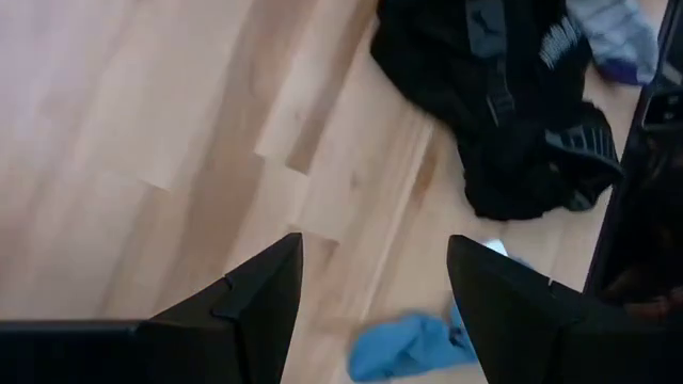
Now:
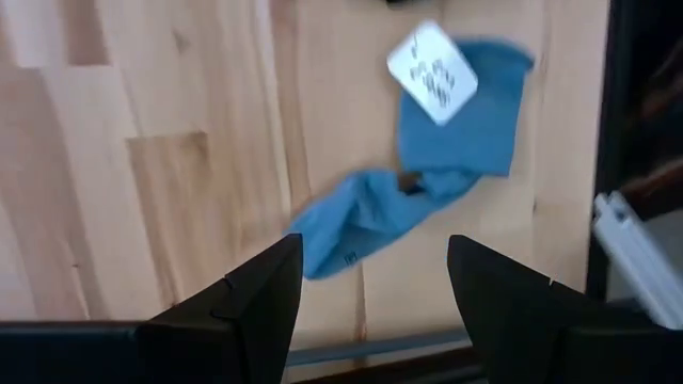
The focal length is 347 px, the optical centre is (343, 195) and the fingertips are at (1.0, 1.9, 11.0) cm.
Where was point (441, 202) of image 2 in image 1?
[473, 357]
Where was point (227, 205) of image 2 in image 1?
[326, 297]
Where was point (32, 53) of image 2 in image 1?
[268, 148]
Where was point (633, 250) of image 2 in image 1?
out of view
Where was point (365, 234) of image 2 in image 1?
[410, 362]
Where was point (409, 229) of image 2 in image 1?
[435, 368]
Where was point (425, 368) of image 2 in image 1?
out of view
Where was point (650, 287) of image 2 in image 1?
out of view
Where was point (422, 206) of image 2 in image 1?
[459, 356]
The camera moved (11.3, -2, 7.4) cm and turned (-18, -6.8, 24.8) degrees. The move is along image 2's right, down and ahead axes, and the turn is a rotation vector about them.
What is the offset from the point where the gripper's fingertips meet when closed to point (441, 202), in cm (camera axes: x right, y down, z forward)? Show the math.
Same point in image 1: (473, 357)
Lens distortion: small
With the camera's turn undone = (473, 357) rotated by (18, 6.8, -24.8) degrees = (545, 171)
Shift in x = 545 − 441 = 104 px
Pixels from centre = 545 − 343 = 202 px
Depth = (focal length × move right − pixels from centre × move ahead) / shift = (347 × 11.3 − 202 × 7.4) / 104 = (3921.1 − 1494.8) / 104 = 2426.3 / 104 = 23.3 cm
Right of the camera = (x − centre x) × depth / focal length = (441 − 343) × 23.3 / 347 = 6.6 cm
Down from the camera = (y − centre y) × depth / focal length = (202 − 195) × 23.3 / 347 = 0.5 cm
Offset = (right, down, depth) − fingertips = (6.6, 0.5, 23.3) − (1.0, 1.9, 11.0) = (5.6, -1.4, 12.3) cm
Is that point where the fingertips would close? no
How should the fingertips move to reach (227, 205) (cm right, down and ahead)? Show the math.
Same point in image 1: (326, 297)
Lens distortion: small
With the camera's turn undone = (326, 297) rotated by (18, 6.8, -24.8) degrees = (386, 178)
Shift in x = 386 − 227 = 159 px
Pixels from centre = 386 − 343 = 43 px
Depth = (focal length × move right − pixels from centre × move ahead) / shift = (347 × 11.3 − 43 × 7.4) / 159 = (3921.1 − 318.2) / 159 = 3602.9 / 159 = 22.7 cm
Right of the camera = (x − centre x) × depth / focal length = (227 − 343) × 22.7 / 347 = -7.6 cm
Down from the camera = (y − centre y) × depth / focal length = (205 − 195) × 22.7 / 347 = 0.7 cm
Offset = (right, down, depth) − fingertips = (-7.6, 0.7, 22.7) − (1.0, 1.9, 11.0) = (-8.6, -1.2, 11.7) cm
Is that point where the fingertips would close? no
